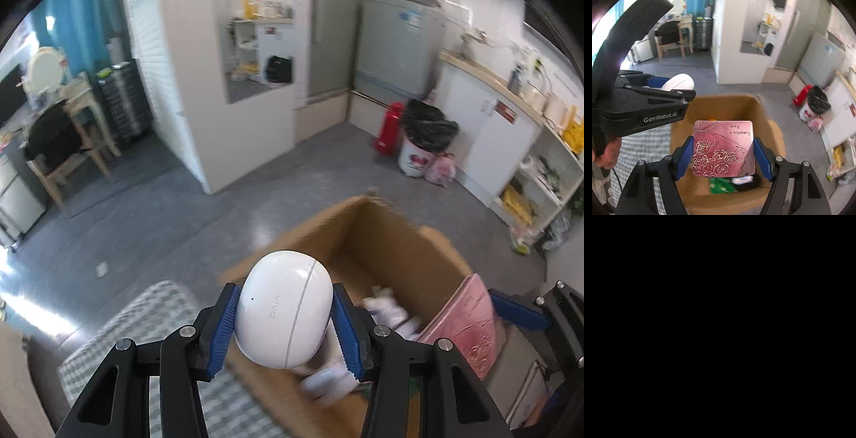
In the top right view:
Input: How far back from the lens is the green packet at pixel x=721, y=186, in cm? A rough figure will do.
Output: 24 cm
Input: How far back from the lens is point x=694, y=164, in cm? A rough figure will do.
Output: 10 cm
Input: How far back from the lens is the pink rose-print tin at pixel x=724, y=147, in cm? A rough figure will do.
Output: 10 cm
